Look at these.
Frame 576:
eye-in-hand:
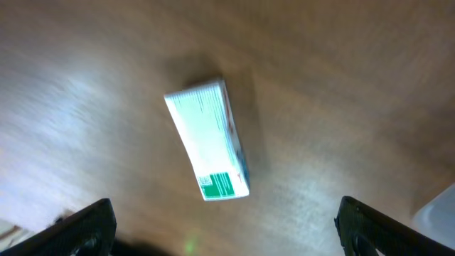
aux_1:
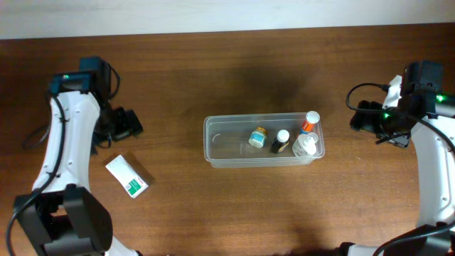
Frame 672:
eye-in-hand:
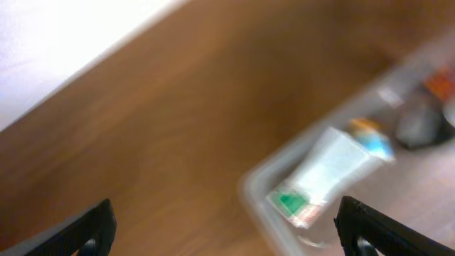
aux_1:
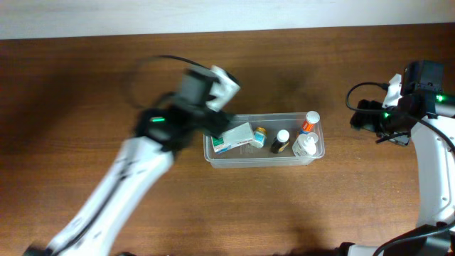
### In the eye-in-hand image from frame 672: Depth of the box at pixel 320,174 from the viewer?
259 mm from the camera.

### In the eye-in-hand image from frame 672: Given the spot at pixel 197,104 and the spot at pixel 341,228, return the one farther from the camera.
I think the spot at pixel 197,104.

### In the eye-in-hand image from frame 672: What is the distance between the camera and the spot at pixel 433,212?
About 270 mm from the camera.

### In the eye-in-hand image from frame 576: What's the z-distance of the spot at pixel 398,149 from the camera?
230 mm.

